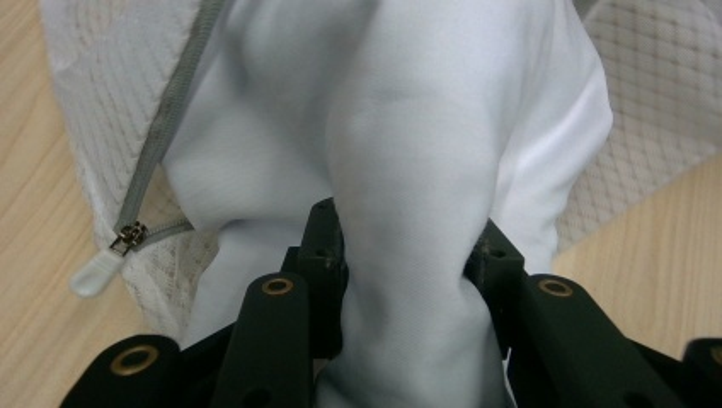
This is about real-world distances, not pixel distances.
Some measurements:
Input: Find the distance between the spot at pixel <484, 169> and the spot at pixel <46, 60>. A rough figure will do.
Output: Looks like 23 centimetres.
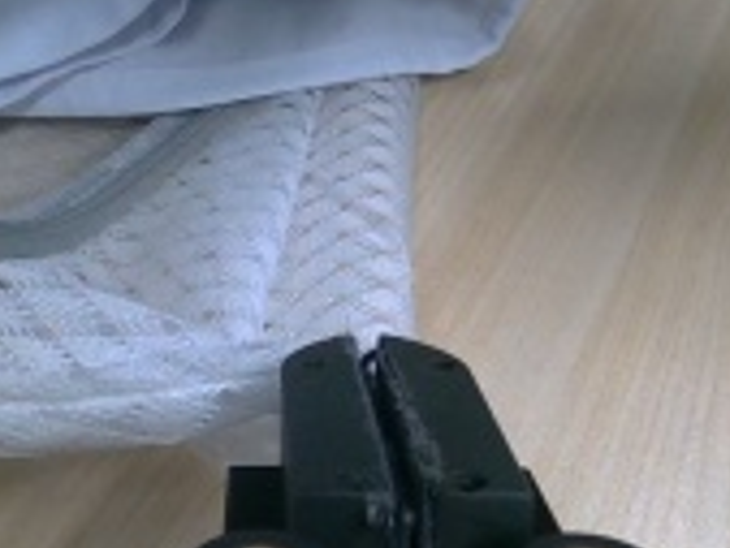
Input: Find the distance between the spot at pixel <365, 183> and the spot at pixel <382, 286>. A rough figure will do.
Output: Looks like 3 centimetres.
